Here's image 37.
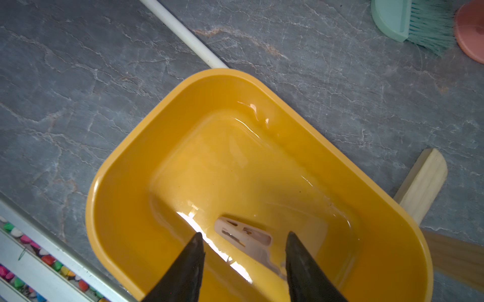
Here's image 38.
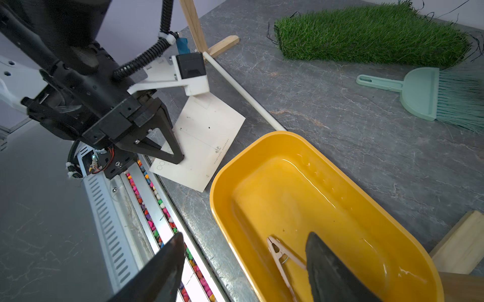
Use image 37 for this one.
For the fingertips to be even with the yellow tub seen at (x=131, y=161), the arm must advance 0.051 m.
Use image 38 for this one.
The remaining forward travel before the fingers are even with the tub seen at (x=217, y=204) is 0.119 m.
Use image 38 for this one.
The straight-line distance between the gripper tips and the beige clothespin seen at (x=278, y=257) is 0.174 m.
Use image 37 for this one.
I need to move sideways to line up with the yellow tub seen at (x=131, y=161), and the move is 0.090 m to the left.
